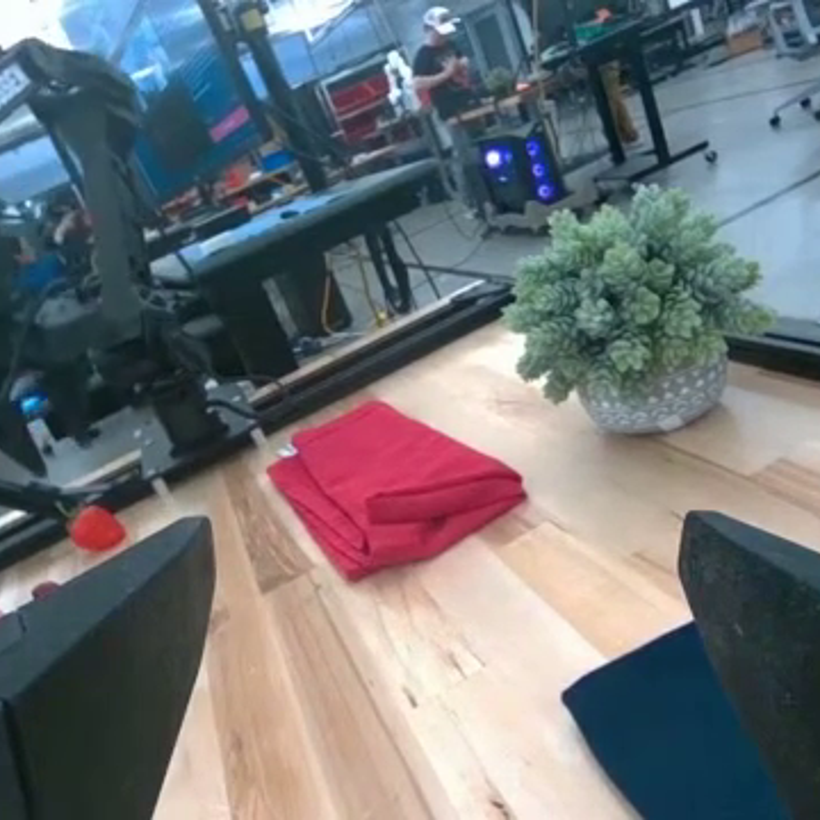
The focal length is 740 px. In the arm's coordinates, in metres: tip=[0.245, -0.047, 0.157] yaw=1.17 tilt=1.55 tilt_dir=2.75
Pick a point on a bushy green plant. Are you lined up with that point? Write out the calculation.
Bushy green plant: pixel (632, 304)
Going straight down, the gripper lands: below the picture
Offset right in the picture: about 0.108 m
Offset up in the picture: about 0.300 m
Picture right, in the arm's axes = (cos(yaw), sin(yaw)) = (cos(1.17), sin(1.17)) = (0.390, 0.921)
Picture up, in the arm's axes = (-sin(yaw), cos(yaw)) = (-0.921, 0.390)
Move = offset right * picture right + offset up * picture up = 0.108 * (0.390, 0.921) + 0.300 * (-0.921, 0.390) = (-0.234, 0.216) m
Goal = tip + move = (0.245, -0.047) + (-0.234, 0.216) = (0.011, 0.169) m
Distance to move = sqrt((-0.234)^2 + 0.216^2) = 0.318 m
Lined up (within 0.02 m)? 0.318 >= 0.02, so no
